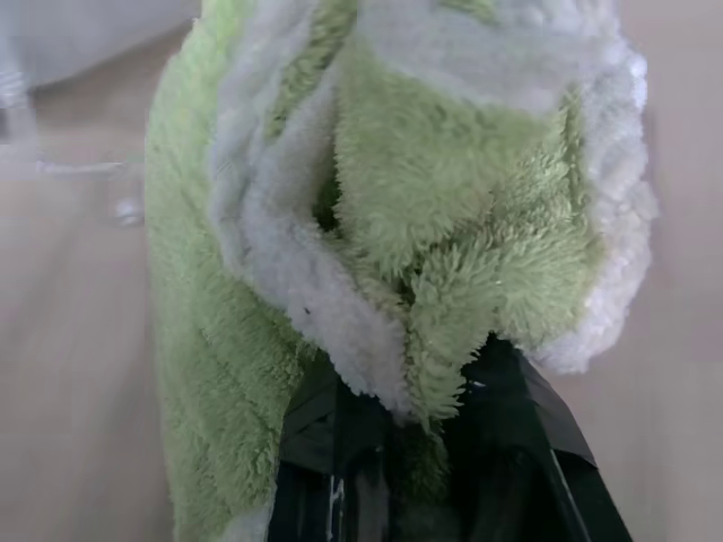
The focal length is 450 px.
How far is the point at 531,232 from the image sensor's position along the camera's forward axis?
0.202ft

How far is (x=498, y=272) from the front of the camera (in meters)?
0.06

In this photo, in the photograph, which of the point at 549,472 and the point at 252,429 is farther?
the point at 252,429

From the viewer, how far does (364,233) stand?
6.1cm

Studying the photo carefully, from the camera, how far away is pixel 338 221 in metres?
0.06

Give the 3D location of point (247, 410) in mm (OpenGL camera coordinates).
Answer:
(-19, -25, -79)

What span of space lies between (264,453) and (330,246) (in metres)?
0.04

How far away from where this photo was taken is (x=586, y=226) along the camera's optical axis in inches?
2.54

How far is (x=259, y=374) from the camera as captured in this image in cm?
7.9

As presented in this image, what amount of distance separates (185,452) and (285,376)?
0.03 m

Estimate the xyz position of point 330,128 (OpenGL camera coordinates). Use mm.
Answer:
(-3, 20, -61)

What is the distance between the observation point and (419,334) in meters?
0.06

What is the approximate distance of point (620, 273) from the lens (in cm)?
6.7

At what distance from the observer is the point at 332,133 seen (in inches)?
2.42

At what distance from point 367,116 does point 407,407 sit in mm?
40

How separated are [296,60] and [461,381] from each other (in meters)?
0.05

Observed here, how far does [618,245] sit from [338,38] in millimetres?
51

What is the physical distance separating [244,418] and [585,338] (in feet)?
0.19

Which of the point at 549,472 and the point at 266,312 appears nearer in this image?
the point at 549,472

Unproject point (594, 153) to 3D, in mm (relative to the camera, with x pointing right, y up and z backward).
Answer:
(35, 17, -64)

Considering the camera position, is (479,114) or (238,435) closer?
(479,114)
